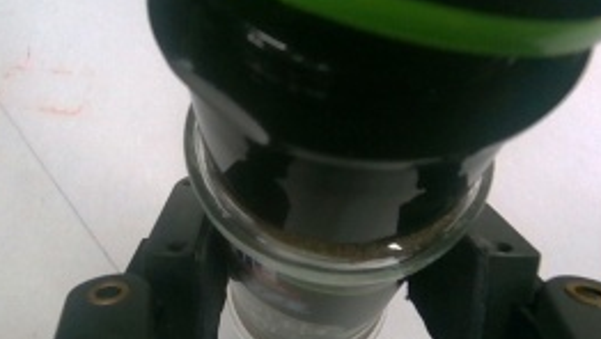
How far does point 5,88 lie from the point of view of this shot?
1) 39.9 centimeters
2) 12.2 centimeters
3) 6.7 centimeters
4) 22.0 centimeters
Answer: 4
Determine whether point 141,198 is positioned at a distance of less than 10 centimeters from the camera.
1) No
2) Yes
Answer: 1
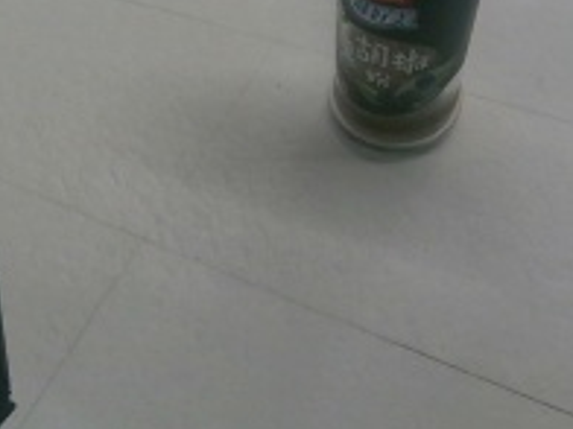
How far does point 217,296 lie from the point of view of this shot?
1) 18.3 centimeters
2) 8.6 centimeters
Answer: 1
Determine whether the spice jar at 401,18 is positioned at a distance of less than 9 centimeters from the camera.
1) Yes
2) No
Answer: 2
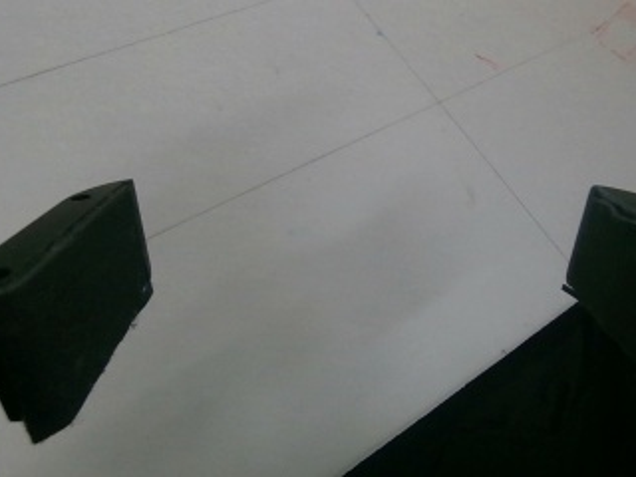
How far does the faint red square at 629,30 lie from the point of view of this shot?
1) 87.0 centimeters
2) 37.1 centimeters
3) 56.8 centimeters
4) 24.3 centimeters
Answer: 4
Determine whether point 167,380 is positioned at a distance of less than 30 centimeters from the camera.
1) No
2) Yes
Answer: 2
